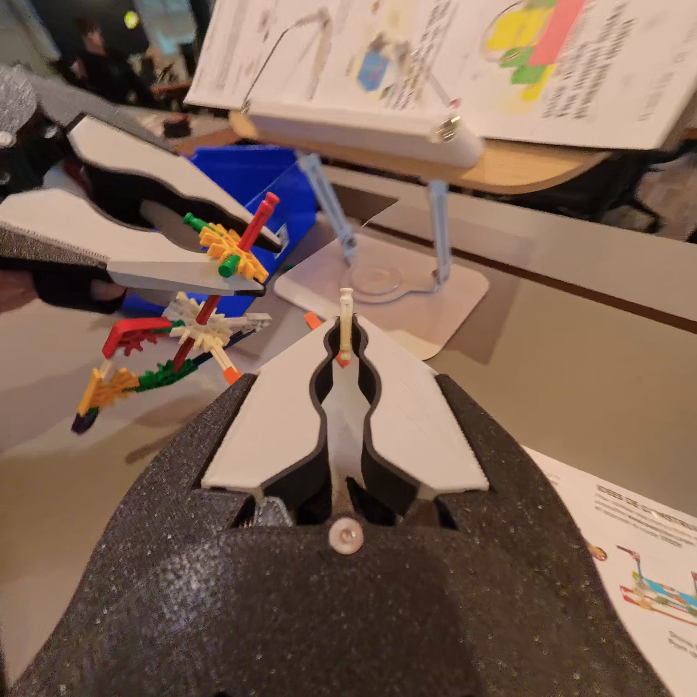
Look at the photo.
- Compared to the point at (212,616), how much farther from the lens is the point at (457,441), in centimeters?
- approx. 3.1 centimeters
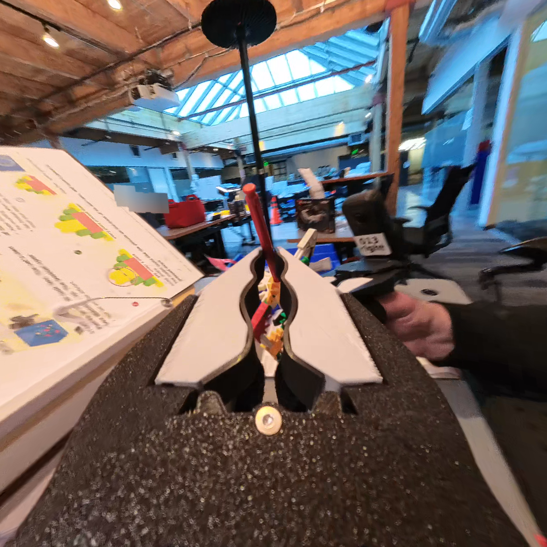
- Compared to the point at (54,353), how much farther from the lens is the point at (69,74), in centimeters?
- approx. 359.6 centimeters
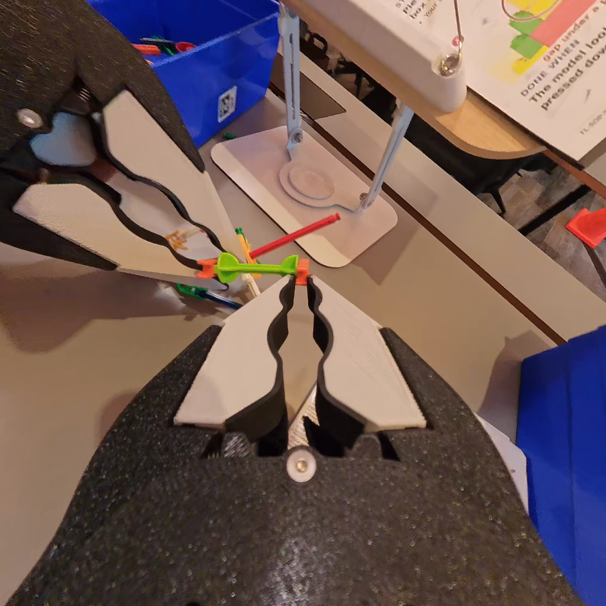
- Compared to the point at (229,195), how much farther from the lens is the point at (483,183), in centimeters?
- approx. 80.7 centimeters
